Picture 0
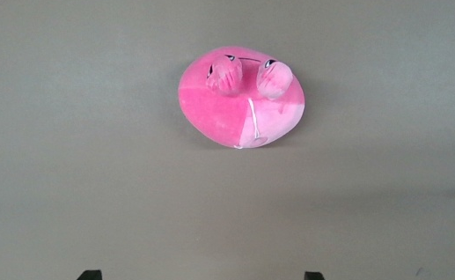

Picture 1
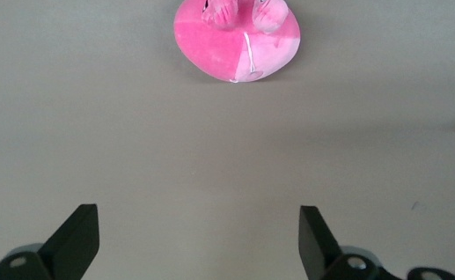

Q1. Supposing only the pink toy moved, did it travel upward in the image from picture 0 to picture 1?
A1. yes

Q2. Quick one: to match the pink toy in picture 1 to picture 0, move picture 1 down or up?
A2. down

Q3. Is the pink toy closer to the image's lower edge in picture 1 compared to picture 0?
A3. no

